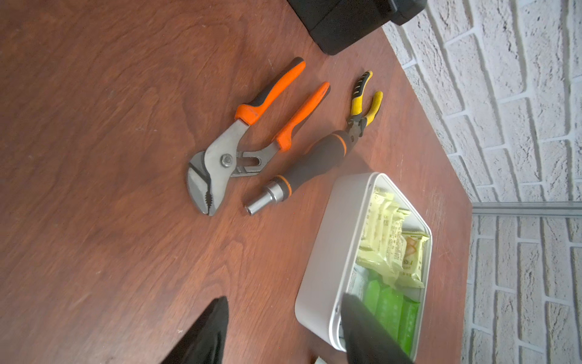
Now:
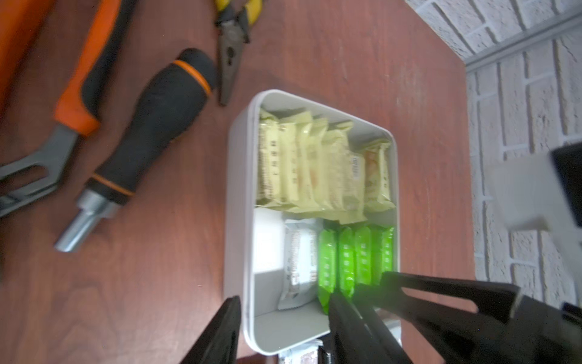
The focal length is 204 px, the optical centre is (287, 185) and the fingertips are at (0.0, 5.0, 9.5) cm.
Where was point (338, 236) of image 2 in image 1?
[381, 290]
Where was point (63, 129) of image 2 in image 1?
[275, 145]
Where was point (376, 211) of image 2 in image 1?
[406, 285]
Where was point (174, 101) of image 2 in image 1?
[331, 155]
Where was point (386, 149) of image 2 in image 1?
[425, 241]
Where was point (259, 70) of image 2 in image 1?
[358, 154]
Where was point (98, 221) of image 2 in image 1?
[270, 203]
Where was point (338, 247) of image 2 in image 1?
[379, 299]
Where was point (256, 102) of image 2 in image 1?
[374, 176]
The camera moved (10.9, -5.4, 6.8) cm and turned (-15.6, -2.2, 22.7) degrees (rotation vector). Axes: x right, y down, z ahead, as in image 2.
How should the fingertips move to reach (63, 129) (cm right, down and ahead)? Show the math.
Match in image 1: (275, 145)
Lens distortion: small
Corrected for the turn = (275, 145) rotated by (15.6, 2.2, -22.7) degrees = (255, 91)
Disparity in x = 255 - 63 = 192 px
Pixels from centre = 255 - 287 = -32 px
Depth = (focal length · move right - pixels from centre · move ahead) / disparity = (204 · 10.9 - (-32) · 6.8) / 192 = (2223.6 - (-217.6)) / 192 = 2441.2 / 192 = 12.7 cm
Right of the camera ≈ -14.0 cm
Down from the camera ≈ -3.3 cm
Offset = (right, down, depth) - fingertips = (-14.0, -3.3, 12.7) - (0.0, 5.0, 9.5) = (-14.0, -8.3, 3.2) cm
Would the fingertips close on that exact spot? no
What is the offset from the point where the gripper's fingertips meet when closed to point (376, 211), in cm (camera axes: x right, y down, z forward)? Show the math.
Match in image 1: (406, 285)
Lens distortion: small
Corrected for the turn = (406, 285) rotated by (15.6, 2.2, -22.7) degrees = (427, 174)
Disparity in x = 427 - 376 = 51 px
Pixels from centre = 427 - 287 = 140 px
Depth = (focal length · move right - pixels from centre · move ahead) / disparity = (204 · 10.9 - 140 · 6.8) / 51 = (2223.6 - 952) / 51 = 1271.6 / 51 = 24.9 cm
Right of the camera ≈ 10.8 cm
Down from the camera ≈ 3.0 cm
Offset = (right, down, depth) - fingertips = (10.8, 3.0, 24.9) - (0.0, 5.0, 9.5) = (10.8, -2.0, 15.4) cm
Would the fingertips close on that exact spot? no
